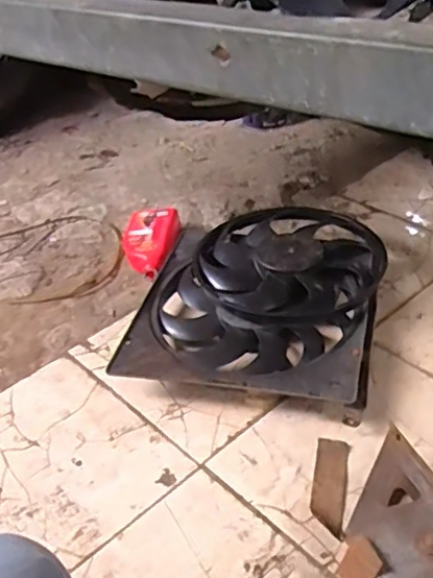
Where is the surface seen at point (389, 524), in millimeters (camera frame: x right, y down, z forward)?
(226, 307, 781)

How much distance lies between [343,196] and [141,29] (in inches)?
30.29

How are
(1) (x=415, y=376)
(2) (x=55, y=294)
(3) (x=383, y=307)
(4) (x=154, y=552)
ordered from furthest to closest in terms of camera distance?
(2) (x=55, y=294) > (3) (x=383, y=307) > (1) (x=415, y=376) > (4) (x=154, y=552)

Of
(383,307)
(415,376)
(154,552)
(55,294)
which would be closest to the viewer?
(154,552)

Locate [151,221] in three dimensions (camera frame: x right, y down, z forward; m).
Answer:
(-0.143, -0.149, 1.406)

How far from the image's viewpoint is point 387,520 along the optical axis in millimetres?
789

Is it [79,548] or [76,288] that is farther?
[76,288]

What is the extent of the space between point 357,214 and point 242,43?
73.5cm

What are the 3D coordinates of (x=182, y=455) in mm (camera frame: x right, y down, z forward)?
(-53, 262, 969)

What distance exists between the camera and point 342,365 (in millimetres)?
1018

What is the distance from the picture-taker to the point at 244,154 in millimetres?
1752

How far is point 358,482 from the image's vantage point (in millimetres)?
889

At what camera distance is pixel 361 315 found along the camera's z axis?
1098 mm

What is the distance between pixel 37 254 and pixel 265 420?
2.425 ft

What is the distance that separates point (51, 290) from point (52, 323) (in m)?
0.139

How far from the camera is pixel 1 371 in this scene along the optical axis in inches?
45.06

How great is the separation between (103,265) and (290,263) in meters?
0.459

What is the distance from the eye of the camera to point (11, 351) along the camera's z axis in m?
1.183

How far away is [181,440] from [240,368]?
0.167 m

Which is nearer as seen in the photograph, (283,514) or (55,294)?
(283,514)

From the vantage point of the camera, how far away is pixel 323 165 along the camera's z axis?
5.480 ft

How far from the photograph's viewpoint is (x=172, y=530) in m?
0.868
